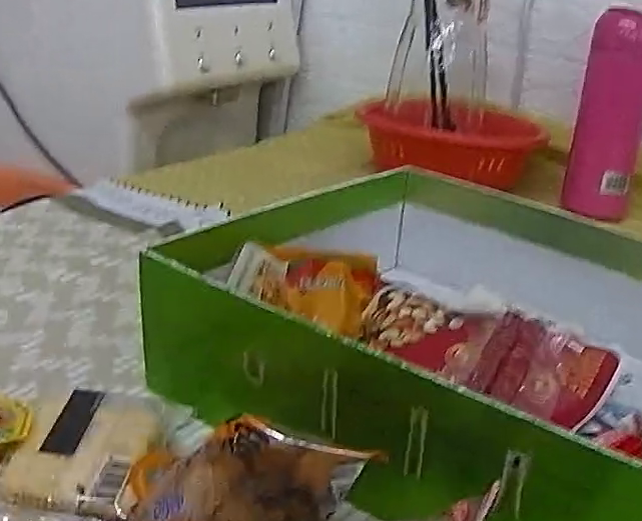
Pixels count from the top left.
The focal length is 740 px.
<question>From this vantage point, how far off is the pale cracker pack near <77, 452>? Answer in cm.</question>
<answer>27.7</answer>
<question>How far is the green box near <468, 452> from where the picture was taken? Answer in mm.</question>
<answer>228</answer>
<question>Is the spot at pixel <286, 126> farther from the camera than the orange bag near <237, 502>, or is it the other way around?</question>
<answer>spot at pixel <286, 126></answer>
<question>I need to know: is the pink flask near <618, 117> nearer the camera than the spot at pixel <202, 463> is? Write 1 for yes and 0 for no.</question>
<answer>0</answer>
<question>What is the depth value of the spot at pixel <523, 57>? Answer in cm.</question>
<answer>75.7</answer>
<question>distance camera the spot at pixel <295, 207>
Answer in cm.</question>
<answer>39.4</answer>
